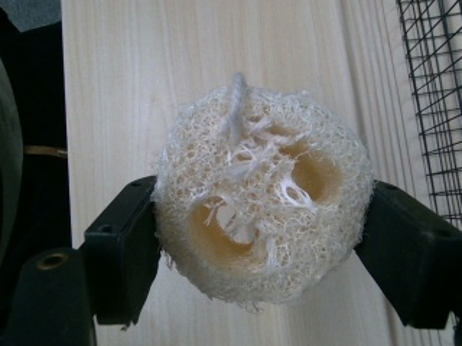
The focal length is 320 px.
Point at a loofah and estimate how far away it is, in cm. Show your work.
Location: (263, 191)
Endpoints: (230, 300), (291, 94)
Span in the image = √((291 - 230)² + (300 - 94)²) = 215 px
Actual span ≈ 5.1 cm
Depth = focal length · actual span / span in the image = 320 · 5.1 / 215 = 7.6 cm
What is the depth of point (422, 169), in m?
0.201
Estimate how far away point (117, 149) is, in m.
0.227
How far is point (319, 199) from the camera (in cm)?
7.4
